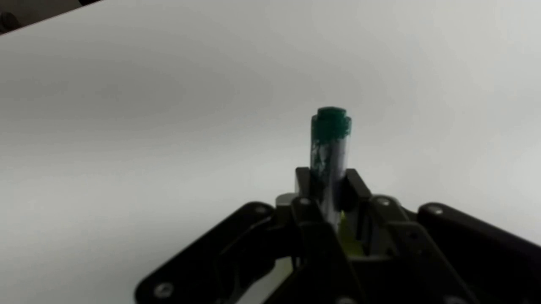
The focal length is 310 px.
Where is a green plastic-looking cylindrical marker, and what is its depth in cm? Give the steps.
Pixel: (331, 121)
Endpoints: (310, 168), (345, 169)
Apparent span = sqrt((345 - 310)^2 + (169 - 168)^2) = 35 px
True span: about 1.7 cm
Distance from the camera = focal length * true span / apparent span = 310 * 1.7 / 35 = 15.1 cm
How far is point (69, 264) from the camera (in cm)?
26.2
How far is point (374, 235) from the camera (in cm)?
12.2
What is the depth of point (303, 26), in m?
0.332
